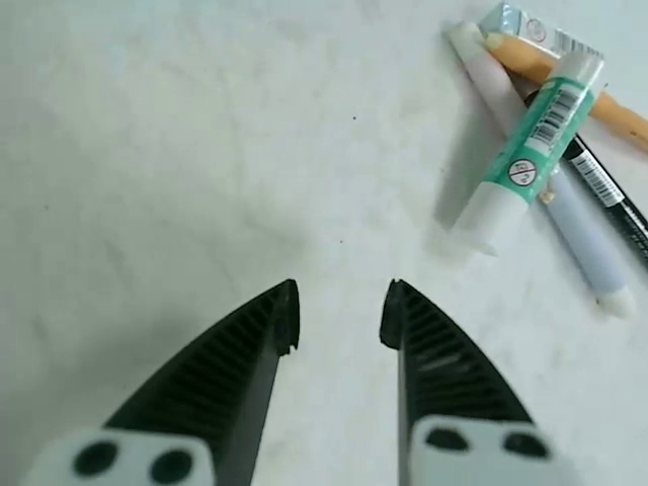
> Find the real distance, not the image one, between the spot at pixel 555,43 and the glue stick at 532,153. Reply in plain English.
Measured in 3D, the distance from the spot at pixel 555,43 to the glue stick at 532,153 is 0.058 meters.
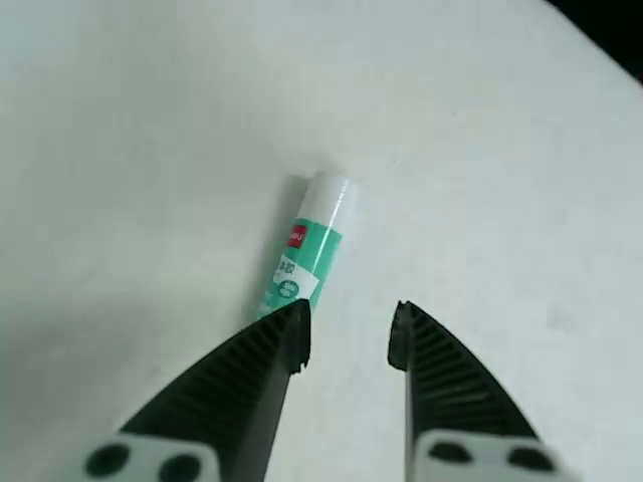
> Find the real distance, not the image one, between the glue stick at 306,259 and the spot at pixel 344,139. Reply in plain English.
Measured in 3D, the distance from the glue stick at 306,259 to the spot at pixel 344,139 is 0.063 meters.
